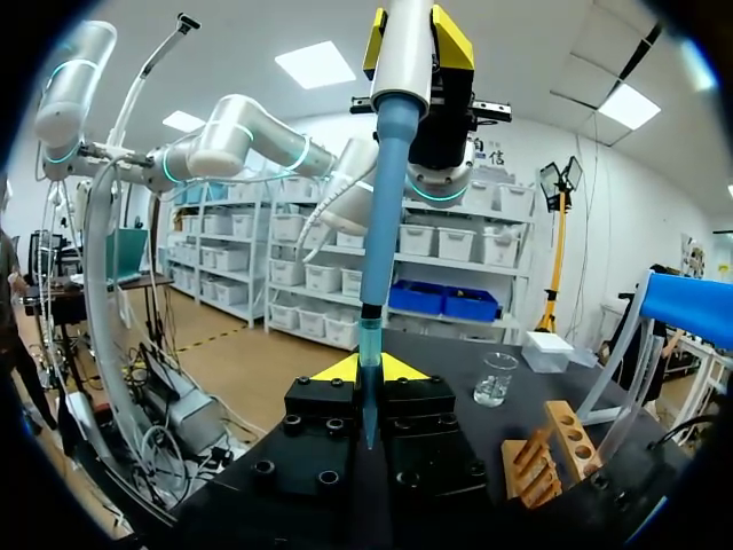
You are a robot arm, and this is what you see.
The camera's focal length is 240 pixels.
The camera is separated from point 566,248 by 1.85 m.
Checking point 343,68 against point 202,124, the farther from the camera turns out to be point 202,124.
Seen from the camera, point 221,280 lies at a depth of 2.79 m.
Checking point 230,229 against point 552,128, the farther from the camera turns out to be point 230,229.
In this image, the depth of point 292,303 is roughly 2.36 m.
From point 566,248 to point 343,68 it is 2.76 m.
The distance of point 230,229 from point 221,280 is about 0.68 m.
